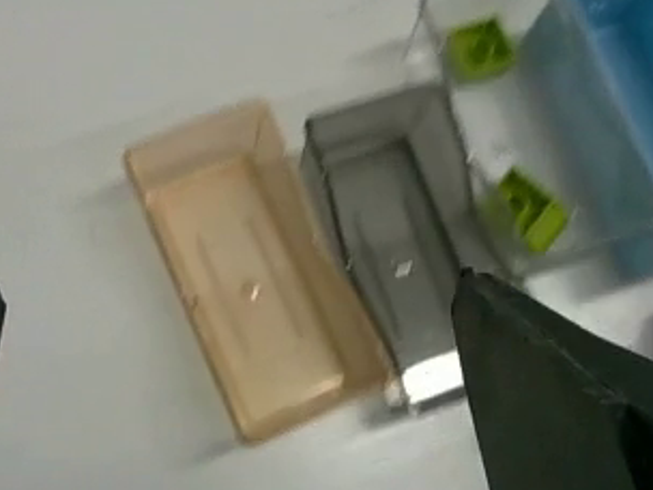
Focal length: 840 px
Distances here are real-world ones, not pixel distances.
Operator: Give an estimate of the distance between point column 153, row 243 and point column 600, row 312.
Robot: 260 mm
Operator: From the camera, how far is point column 561, row 164?
Robot: 521 mm
Operator: Judging from the image, how far is point column 561, row 164 from point column 585, row 205?
Robot: 28 mm
Operator: Tell me how far it is between point column 80, row 194 and point column 194, row 370.
Robot: 121 mm
Operator: Find the distance between point column 600, row 312 and the camera.
Robot: 500 mm
Operator: Tell me the distance between the camera and point column 80, row 194.
Robot: 478 mm
Operator: How far away from the viewer does point column 402, row 190 sit?
Robot: 504 mm
